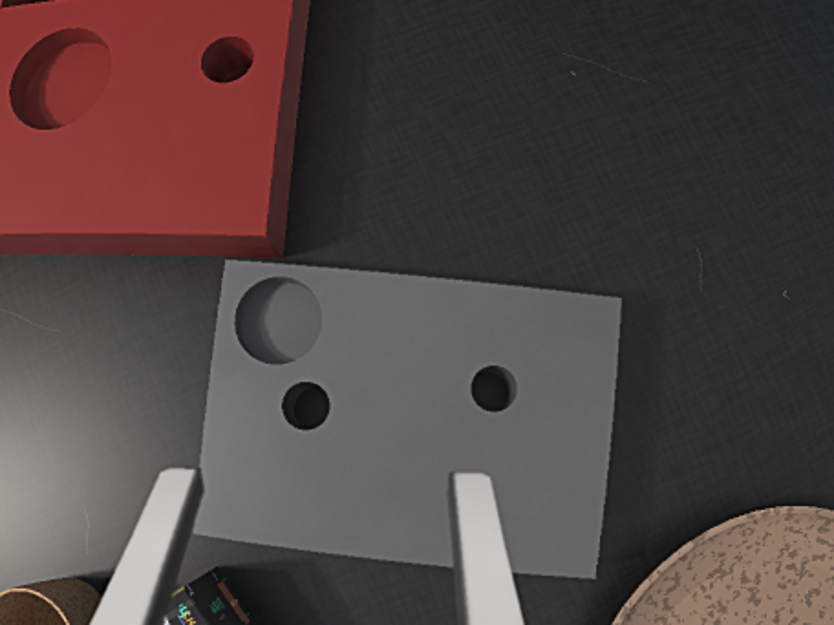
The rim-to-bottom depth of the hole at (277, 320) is 12 mm.
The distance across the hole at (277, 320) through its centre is 36 mm.
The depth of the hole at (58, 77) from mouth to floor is 15 mm.
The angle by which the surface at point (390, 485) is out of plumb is 90 degrees.
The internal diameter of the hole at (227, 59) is 24 mm.
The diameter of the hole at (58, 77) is 54 mm.
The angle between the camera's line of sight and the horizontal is 80 degrees.
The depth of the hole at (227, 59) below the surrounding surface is 30 mm.
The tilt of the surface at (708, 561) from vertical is 60 degrees.
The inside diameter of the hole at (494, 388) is 18 mm.
